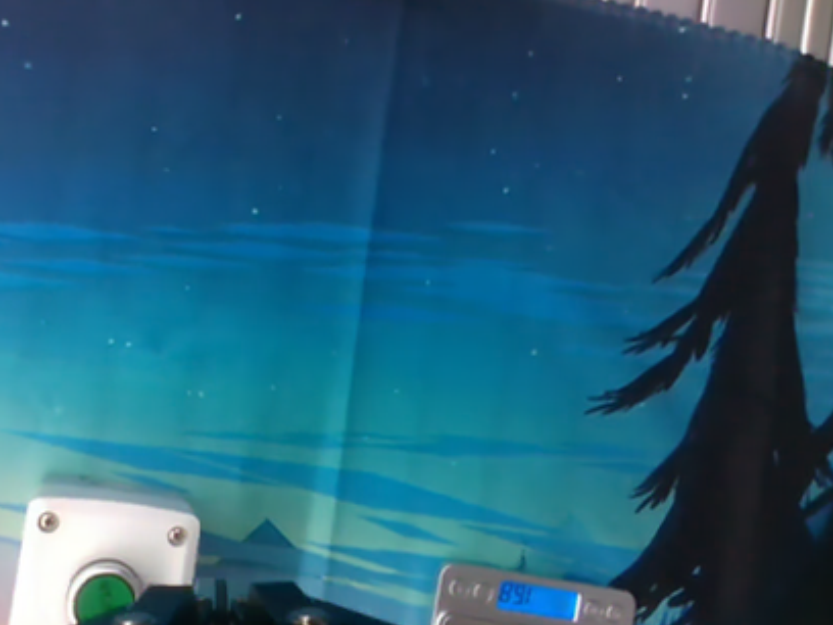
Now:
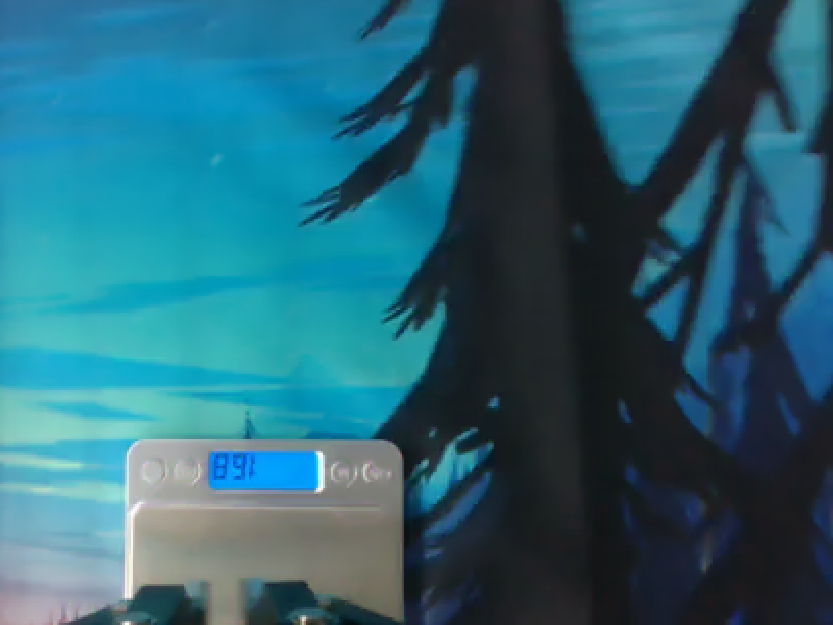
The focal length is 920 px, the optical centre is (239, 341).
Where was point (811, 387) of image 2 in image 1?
out of view
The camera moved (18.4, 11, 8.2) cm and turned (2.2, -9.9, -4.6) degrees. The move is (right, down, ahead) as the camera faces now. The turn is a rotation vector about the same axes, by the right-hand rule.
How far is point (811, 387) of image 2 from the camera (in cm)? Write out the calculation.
Same point in image 1: out of view, so can't triangulate
Depth by eye: about 34.2 cm
